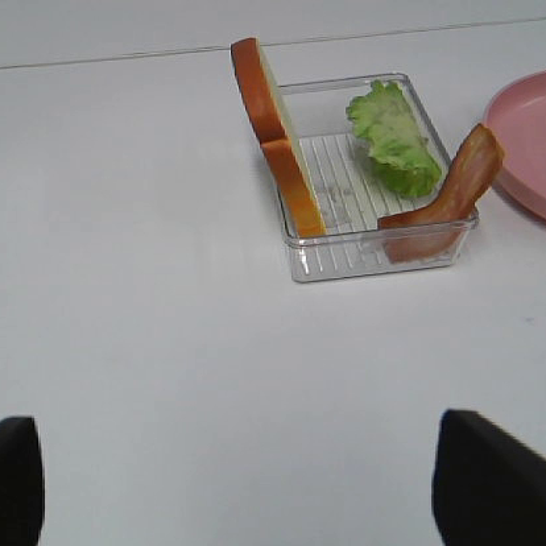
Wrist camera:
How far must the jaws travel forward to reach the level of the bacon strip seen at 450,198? 35.6 centimetres.
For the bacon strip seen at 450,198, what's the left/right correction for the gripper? Approximately 15.8 centimetres to the right.
